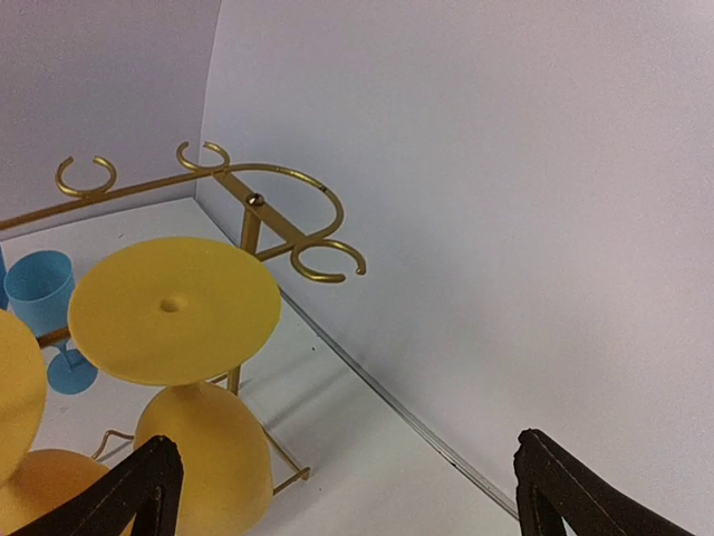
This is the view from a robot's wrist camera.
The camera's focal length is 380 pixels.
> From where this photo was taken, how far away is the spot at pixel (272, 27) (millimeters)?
Somewhere near 517 millimeters.
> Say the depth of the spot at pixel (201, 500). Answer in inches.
Roughly 6.0 inches.
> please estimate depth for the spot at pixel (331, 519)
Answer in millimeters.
Its depth is about 364 millimeters.
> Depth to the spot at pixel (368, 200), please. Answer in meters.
Estimated at 0.483 meters.
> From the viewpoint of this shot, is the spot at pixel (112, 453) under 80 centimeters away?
Yes.
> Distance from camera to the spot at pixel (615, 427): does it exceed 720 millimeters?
No.
